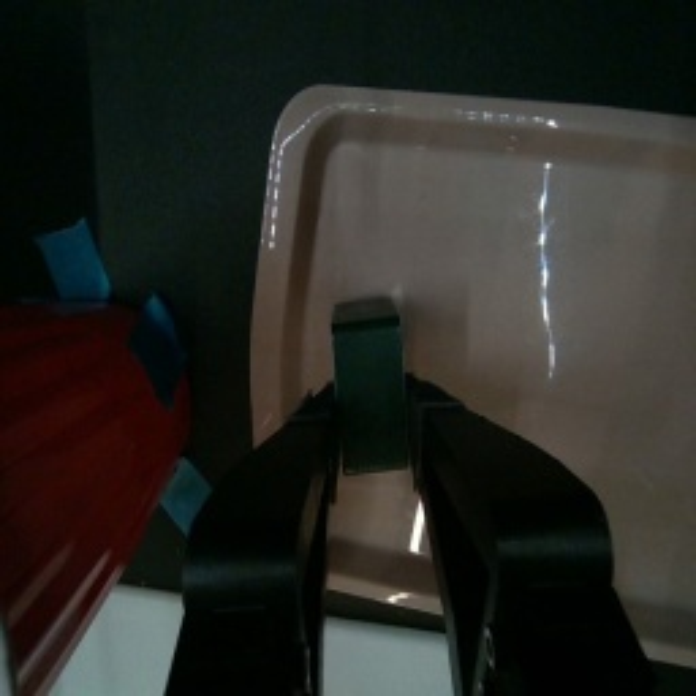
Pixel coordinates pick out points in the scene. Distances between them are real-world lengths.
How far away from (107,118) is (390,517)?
0.16 m

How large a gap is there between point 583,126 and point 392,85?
61mm

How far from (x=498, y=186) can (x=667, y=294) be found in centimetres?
6.3

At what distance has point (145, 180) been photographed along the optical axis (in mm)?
160

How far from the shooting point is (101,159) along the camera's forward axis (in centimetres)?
16.1

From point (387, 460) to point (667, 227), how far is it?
0.11 metres

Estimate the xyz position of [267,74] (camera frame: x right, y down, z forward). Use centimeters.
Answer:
(-2.9, -7.2, 14.7)

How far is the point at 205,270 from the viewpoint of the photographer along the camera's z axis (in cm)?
16.4

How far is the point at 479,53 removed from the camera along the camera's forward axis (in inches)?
5.41

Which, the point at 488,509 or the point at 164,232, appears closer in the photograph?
the point at 488,509

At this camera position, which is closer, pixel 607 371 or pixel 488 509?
pixel 488 509

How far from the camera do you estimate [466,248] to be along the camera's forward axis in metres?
0.15

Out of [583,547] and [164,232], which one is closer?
[583,547]

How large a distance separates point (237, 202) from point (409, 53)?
71mm

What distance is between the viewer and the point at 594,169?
138mm

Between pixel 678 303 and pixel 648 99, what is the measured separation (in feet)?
0.17

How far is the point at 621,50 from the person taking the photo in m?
0.13

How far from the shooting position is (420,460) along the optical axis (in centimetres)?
12.4

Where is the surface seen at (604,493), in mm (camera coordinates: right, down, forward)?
(94, 40, 157)

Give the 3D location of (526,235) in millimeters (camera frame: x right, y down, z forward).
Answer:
(60, -29, 145)

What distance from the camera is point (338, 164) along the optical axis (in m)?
0.15
